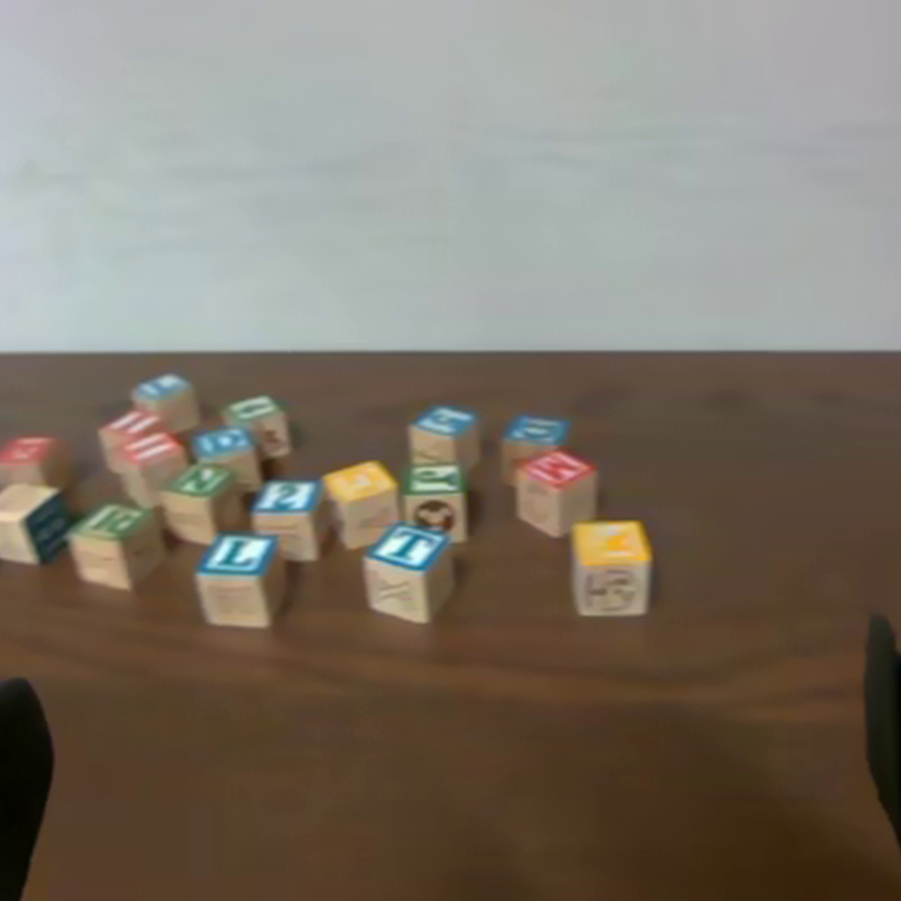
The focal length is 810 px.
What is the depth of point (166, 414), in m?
0.53
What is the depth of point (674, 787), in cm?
28.6
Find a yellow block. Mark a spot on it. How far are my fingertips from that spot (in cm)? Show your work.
Where the fingertips would meet: pixel (438, 745), depth ≈ 9.5 cm
Yellow block: pixel (611, 551), depth ≈ 35.5 cm
Ahead = object depth - fingertip depth = 35.5 - 9.5 = 26.0 cm
Right of the fingertips ≈ 7.5 cm
Down from the fingertips ≈ 1.1 cm
Distance = √(ahead² + right² + down²) = √(26.0² + 7.5² + 1.1²) = 27.1 cm
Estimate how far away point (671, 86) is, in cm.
52.5
